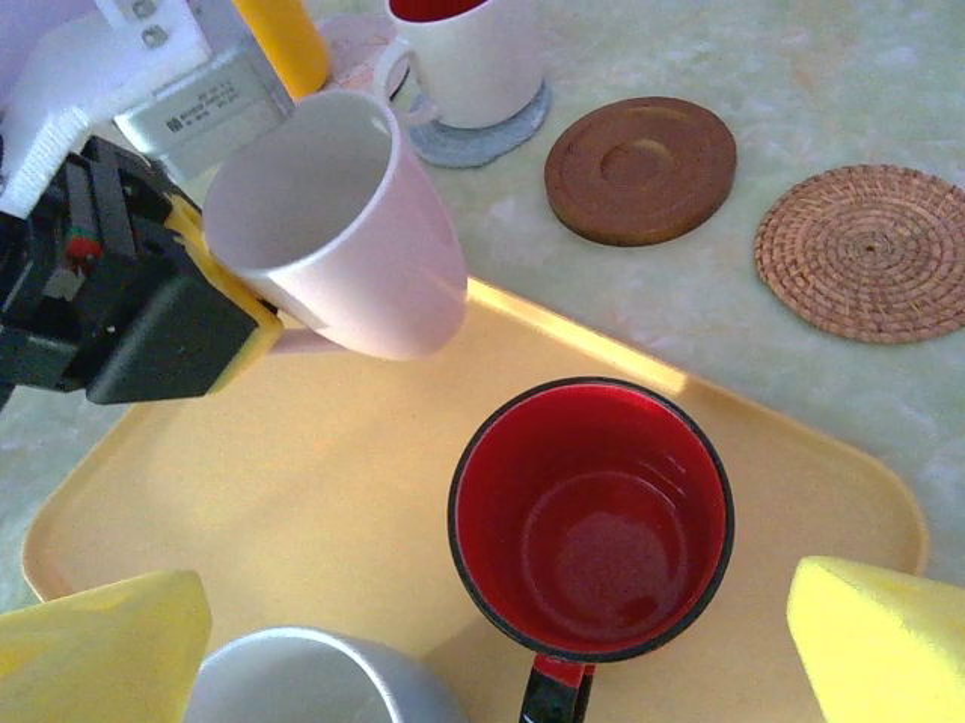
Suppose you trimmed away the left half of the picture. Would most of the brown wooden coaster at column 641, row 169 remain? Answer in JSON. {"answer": "yes"}
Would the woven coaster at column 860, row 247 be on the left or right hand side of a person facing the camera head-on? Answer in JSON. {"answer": "left"}
